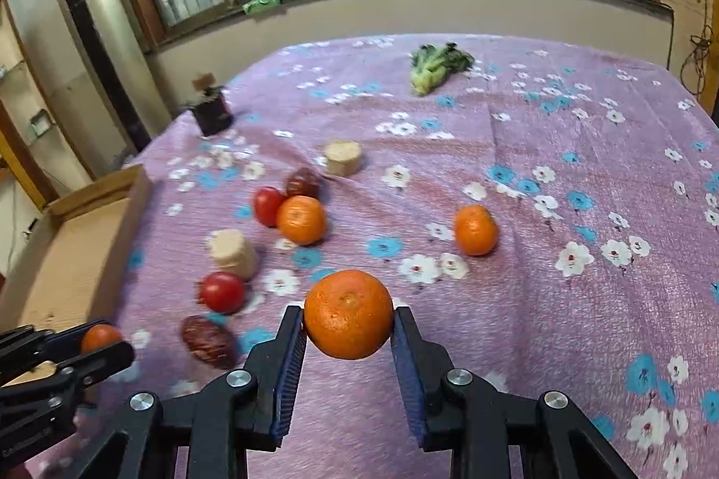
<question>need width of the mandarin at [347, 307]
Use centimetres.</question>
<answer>About 3.1 centimetres</answer>
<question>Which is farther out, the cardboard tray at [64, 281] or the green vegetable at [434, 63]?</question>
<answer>The green vegetable</answer>
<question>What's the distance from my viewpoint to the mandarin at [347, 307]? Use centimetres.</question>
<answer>About 10.9 centimetres</answer>
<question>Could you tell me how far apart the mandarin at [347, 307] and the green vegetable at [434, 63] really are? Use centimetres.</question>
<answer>About 40.9 centimetres</answer>
